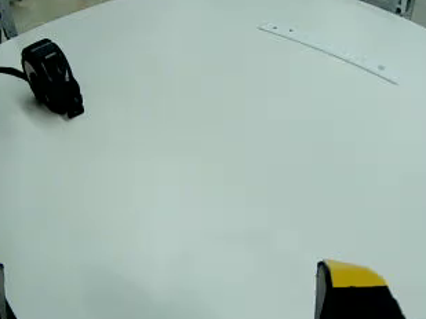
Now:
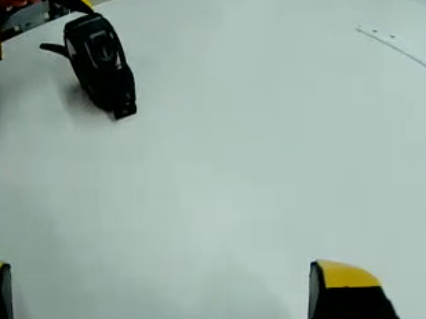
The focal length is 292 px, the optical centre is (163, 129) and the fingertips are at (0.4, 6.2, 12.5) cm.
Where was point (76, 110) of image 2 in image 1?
[34, 122]
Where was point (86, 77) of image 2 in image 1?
[43, 92]
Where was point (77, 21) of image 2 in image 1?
[33, 46]
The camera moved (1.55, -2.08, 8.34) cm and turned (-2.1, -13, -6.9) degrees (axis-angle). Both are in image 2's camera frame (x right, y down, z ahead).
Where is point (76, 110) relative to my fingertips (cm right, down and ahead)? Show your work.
Match in image 1: (34, 122)
Lens distortion: too large to triangulate
Depth by eye: about 29.4 cm
Right of the camera: about -9.0 cm
Down from the camera: about -2.0 cm
From the fingertips = (right, down, depth) - fingertips = (-9.0, -2.0, 29.4) - (0.4, 6.2, 12.5) = (-9.4, -8.2, 16.9) cm
If I closed now, would that point be between the fingertips? no
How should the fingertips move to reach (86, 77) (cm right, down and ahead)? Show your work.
Match in image 1: (43, 92)
Lens distortion: too large to triangulate
Depth by eye: about 27.5 cm
Right of the camera: about -7.5 cm
Down from the camera: about -5.1 cm
From the fingertips = (right, down, depth) - fingertips = (-7.5, -5.1, 27.5) - (0.4, 6.2, 12.5) = (-7.9, -11.3, 15.0) cm
If I closed now, would that point be between the fingertips? no
